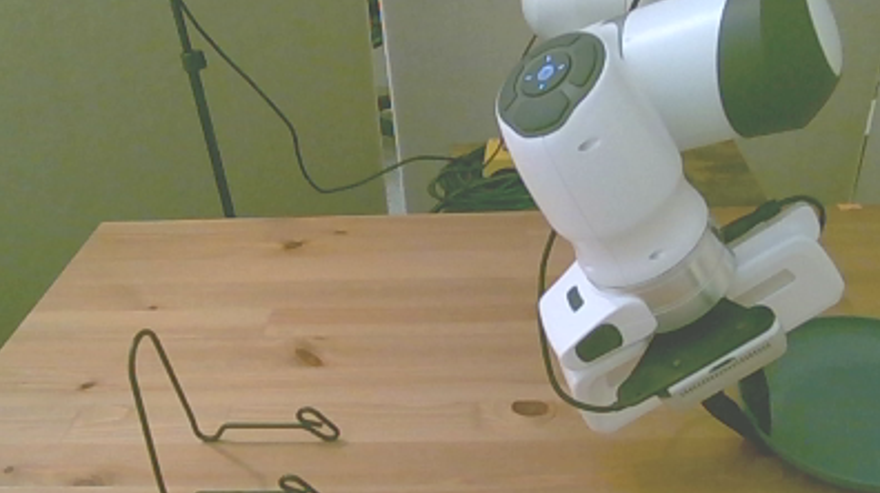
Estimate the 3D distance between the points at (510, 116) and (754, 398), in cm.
29.6
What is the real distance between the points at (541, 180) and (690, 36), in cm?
12.3
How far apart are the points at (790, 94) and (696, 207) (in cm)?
8.2
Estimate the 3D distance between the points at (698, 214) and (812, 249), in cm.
9.2
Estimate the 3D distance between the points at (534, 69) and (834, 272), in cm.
24.5
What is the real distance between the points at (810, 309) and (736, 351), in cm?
5.6
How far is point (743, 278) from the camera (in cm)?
55.7
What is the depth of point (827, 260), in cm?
56.1
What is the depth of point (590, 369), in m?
0.57
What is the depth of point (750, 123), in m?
0.51
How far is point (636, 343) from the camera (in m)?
0.56
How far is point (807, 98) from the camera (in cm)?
49.2
